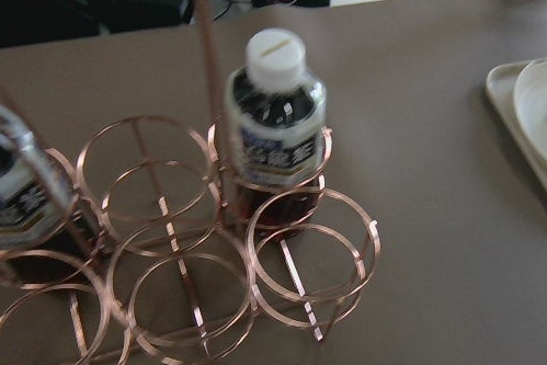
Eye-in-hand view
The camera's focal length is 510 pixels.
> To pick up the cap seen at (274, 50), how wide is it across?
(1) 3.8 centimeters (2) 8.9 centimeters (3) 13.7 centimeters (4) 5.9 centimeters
1
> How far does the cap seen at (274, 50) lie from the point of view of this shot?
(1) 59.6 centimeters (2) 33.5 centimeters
2
